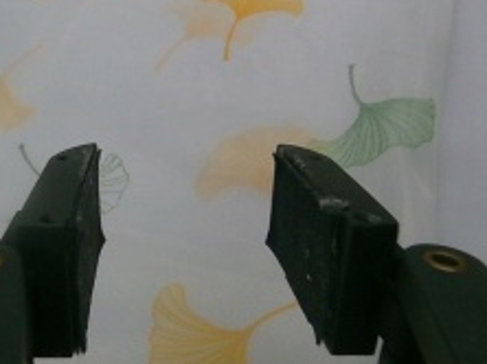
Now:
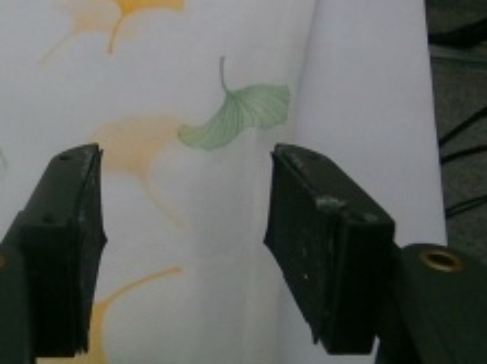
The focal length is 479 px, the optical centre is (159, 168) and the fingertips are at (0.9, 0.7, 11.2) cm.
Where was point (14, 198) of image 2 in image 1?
[138, 212]
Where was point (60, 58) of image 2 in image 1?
[174, 65]
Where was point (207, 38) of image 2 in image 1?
[332, 44]
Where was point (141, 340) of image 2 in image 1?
out of view
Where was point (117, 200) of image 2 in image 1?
[242, 217]
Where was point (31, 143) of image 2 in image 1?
[154, 155]
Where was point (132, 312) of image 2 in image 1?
[278, 342]
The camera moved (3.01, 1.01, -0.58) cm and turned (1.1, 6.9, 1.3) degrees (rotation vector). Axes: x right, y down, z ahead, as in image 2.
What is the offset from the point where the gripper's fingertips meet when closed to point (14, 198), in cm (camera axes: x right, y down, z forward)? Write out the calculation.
Same point in image 1: (138, 212)
Lens distortion: small
Without the rotation = (138, 212) rotated by (-1.1, -6.9, -1.3) degrees = (81, 223)
Disparity in x = 81 − 14 = 67 px
Pixels from centre = 81 − 159 = -78 px
Depth = (focal length × move right − pixels from centre × move ahead) ÷ disparity = (479 × 3.01 − (-78) × (-0.58)) ÷ 67 = (1441.79 − 45.24) ÷ 67 = 1396.55 ÷ 67 = 20.8 cm
Right of the camera = (x − centre x) × depth ÷ focal length = (14 − 159) × 20.8 ÷ 479 = -6.3 cm
Down from the camera = (y − centre y) × depth ÷ focal length = (198 − 168) × 20.8 ÷ 479 = 1.3 cm
Offset = (right, down, depth) − fingertips = (-6.3, 1.3, 20.8) − (0.9, 0.7, 11.2) = (-7.2, 0.6, 9.6) cm
Would closing now pinch that exact spot? no
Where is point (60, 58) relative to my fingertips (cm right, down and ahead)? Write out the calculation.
Same point in image 1: (174, 65)
Lens distortion: small
Without the rotation = (174, 65) rotated by (-1.1, -6.9, -1.3) degrees = (114, 75)
Disparity in x = 114 − 60 = 54 px
Pixels from centre = 114 − 159 = -45 px
Depth = (focal length × move right − pixels from centre × move ahead) ÷ disparity = (479 × 3.01 − (-45) × (-0.58)) ÷ 54 = (1441.79 − 26.1) ÷ 54 = 1415.69 ÷ 54 = 26.2 cm
Right of the camera = (x − centre x) × depth ÷ focal length = (60 − 159) × 26.2 ÷ 479 = -5.4 cm
Down from the camera = (y − centre y) × depth ÷ focal length = (58 − 168) × 26.2 ÷ 479 = -6.0 cm
Offset = (right, down, depth) − fingertips = (-5.4, -6.0, 26.2) − (0.9, 0.7, 11.2) = (-6.3, -6.7, 15.0) cm
Would closing now pinch that exact spot? no
